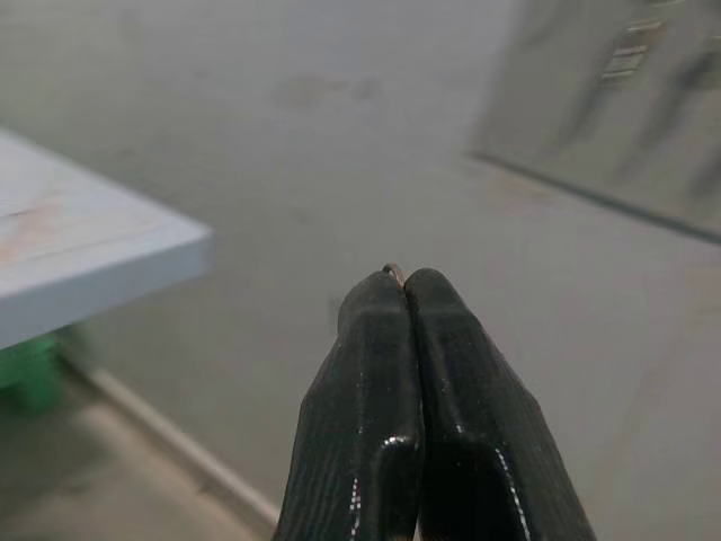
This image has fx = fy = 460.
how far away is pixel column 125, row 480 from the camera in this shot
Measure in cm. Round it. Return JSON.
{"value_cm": 91}
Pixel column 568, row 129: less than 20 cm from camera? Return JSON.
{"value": false}
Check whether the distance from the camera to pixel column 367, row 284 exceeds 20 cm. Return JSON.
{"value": false}
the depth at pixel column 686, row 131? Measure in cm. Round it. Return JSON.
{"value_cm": 39}
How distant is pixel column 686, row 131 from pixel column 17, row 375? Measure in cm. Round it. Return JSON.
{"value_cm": 114}
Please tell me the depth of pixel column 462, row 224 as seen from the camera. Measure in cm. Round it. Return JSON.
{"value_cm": 52}
